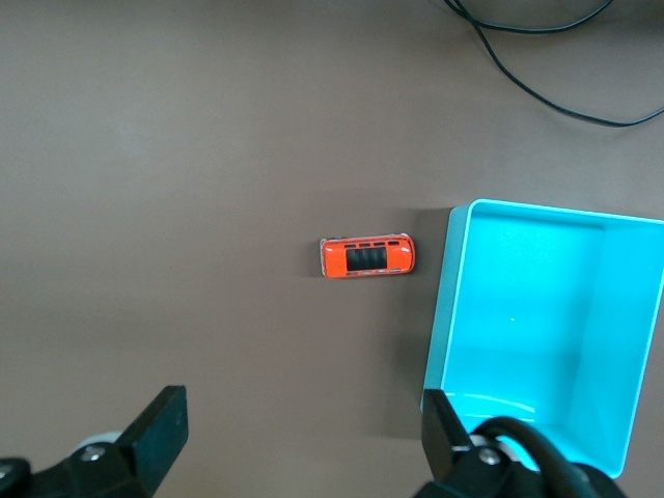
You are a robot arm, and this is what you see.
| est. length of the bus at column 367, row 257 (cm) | 11.7 |
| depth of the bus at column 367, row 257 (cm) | 49.9 |
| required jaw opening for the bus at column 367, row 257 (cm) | 4.9 |
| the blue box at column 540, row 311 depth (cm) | 55.8 |
